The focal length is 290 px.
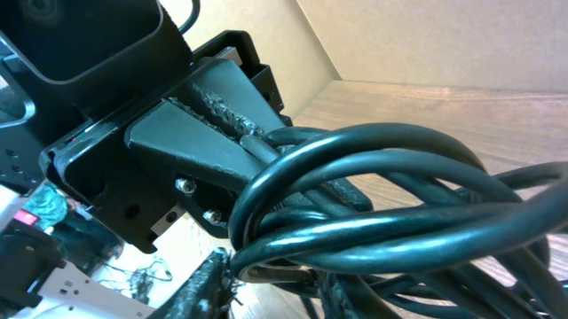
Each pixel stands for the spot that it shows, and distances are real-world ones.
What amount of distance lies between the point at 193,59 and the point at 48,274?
37.8 centimetres

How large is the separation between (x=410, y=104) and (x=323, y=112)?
0.31 meters

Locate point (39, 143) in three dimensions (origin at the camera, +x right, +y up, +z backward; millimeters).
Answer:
(-144, 9, -170)

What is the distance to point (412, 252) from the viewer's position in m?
0.06

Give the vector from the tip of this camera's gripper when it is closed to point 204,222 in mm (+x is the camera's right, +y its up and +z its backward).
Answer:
(-33, 7, -28)

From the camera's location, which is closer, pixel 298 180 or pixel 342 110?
pixel 298 180

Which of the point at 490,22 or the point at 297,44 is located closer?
the point at 490,22

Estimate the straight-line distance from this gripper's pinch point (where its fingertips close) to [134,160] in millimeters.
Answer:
63

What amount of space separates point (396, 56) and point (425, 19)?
0.510 ft

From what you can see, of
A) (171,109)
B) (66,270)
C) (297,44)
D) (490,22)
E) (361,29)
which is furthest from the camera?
(297,44)

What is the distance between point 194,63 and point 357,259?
0.330 ft

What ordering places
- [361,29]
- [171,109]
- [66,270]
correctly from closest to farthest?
[171,109]
[66,270]
[361,29]

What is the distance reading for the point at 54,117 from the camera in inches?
6.89

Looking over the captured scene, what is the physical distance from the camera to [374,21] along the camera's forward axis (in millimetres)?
731

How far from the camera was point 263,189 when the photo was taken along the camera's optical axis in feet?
0.23

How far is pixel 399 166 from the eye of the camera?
0.06 m

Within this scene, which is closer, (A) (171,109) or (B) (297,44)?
(A) (171,109)

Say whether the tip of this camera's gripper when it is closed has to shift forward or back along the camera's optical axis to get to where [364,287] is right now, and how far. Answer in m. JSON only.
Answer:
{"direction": "back", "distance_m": 0.028}

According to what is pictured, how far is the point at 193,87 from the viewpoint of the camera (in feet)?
0.35

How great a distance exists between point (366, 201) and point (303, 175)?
0.068 feet

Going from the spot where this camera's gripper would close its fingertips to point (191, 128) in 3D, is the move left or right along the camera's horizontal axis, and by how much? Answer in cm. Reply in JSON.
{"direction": "left", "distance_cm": 2.9}

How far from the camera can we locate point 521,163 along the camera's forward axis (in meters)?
0.47

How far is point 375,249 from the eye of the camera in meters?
0.06

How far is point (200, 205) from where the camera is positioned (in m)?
0.11

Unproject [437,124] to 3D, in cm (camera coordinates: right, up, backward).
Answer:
(34.5, 7.5, -63.7)

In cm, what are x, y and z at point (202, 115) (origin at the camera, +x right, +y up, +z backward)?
(-2.9, 1.6, -10.6)

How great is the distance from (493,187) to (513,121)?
1.994 feet
